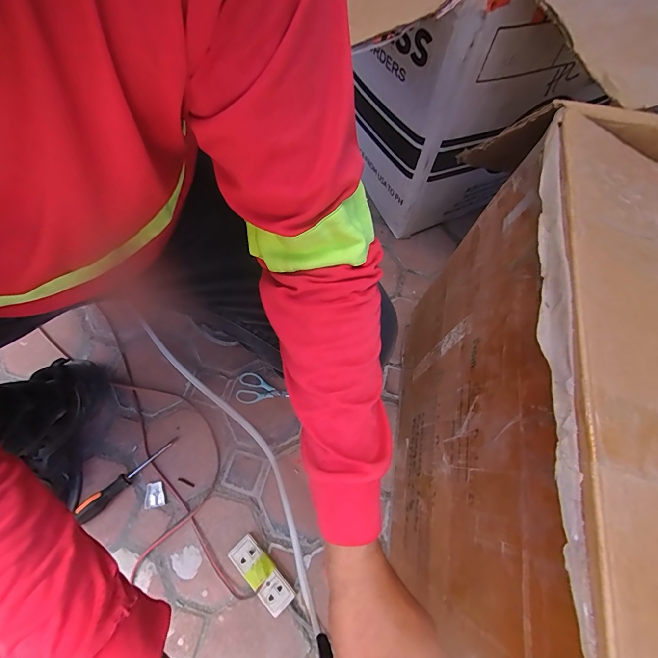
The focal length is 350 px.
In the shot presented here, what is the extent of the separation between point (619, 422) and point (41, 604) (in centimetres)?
38.1

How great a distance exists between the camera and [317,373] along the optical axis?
0.884 feet

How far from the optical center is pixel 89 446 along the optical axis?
622mm

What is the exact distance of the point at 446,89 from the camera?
506mm

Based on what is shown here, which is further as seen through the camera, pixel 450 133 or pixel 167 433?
pixel 167 433

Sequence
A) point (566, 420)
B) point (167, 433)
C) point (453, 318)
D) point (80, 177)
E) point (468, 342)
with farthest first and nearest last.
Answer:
point (167, 433), point (453, 318), point (468, 342), point (566, 420), point (80, 177)

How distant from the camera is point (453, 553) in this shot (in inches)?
12.58

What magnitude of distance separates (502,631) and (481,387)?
7.18 inches

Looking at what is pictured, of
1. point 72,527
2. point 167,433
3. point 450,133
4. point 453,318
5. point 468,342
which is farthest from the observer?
point 167,433

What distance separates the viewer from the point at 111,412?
0.640 m

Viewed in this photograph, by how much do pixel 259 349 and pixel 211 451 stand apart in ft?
1.092

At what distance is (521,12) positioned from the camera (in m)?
0.436

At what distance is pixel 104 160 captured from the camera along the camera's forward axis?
17.9 centimetres

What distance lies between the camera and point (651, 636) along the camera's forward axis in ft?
0.580

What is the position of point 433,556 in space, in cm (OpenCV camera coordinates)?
(10.7, 23.4, 36.1)

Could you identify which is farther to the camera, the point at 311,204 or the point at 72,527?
the point at 72,527

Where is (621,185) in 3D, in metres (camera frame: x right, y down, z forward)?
(0.258, -0.127, 0.313)

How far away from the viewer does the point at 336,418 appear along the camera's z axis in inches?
10.35

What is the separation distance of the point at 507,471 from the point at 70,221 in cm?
33.9

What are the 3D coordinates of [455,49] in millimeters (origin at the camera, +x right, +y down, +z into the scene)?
(163, -361, 463)

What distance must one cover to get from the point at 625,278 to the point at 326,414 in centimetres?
24.8

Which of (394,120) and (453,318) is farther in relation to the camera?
(394,120)

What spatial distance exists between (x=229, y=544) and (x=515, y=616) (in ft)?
1.572
